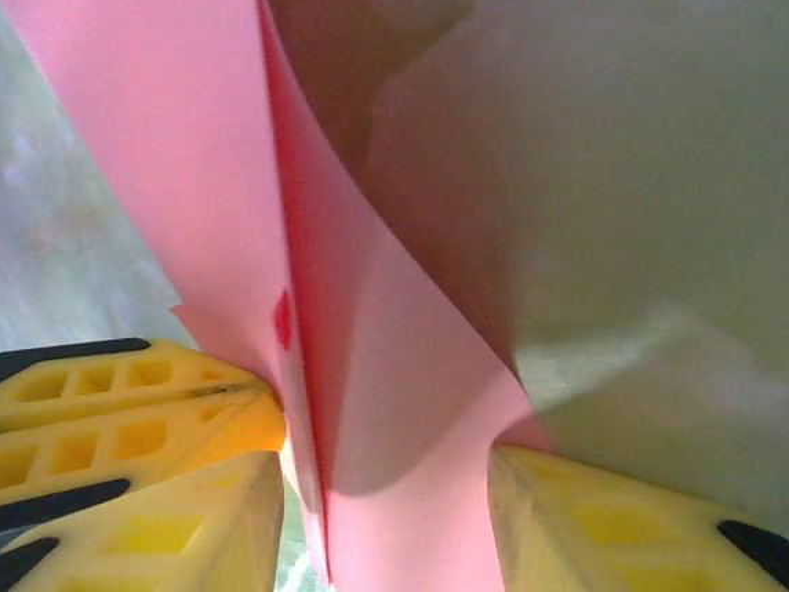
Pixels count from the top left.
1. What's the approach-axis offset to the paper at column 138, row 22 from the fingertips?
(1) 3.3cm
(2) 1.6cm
(1) 3.3cm
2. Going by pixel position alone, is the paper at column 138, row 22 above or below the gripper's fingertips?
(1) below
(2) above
(2) above
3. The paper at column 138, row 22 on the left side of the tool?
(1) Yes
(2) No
(1) Yes
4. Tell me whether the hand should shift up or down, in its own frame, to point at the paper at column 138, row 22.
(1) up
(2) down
(1) up
